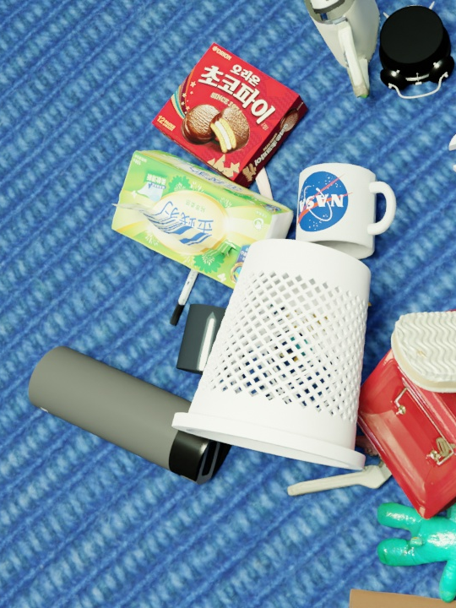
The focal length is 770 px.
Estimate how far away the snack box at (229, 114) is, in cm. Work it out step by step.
Edges: (184, 80), (277, 148)
Real span across the view ≈ 14.8 cm
Span in pixels = √((277 - 184)² + (148 - 80)²) = 115 px
Distance = focal length × real span / span in pixels = 770 × 14.8 / 115 = 99.1 cm
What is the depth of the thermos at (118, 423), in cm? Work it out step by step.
Edges: (34, 368), (224, 459)
Real span across the view ≈ 25.1 cm
Span in pixels = √((224 - 34)² + (459 - 368)²) = 211 px
Distance = focal length × real span / span in pixels = 770 × 25.1 / 211 = 91.6 cm
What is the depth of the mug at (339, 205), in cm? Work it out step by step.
Edges: (297, 210), (395, 210)
Real span across the view ≈ 11.4 cm
Span in pixels = 395 - 297 = 98 px
Distance = focal length × real span / span in pixels = 770 × 11.4 / 98 = 89.6 cm
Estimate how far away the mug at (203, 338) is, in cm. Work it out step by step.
Edges: (207, 305), (193, 373)
Real span across the view ≈ 8.2 cm
Span in pixels = √((207 - 193)² + (373 - 305)²) = 69 px
Distance = focal length × real span / span in pixels = 770 × 8.2 / 69 = 91.5 cm
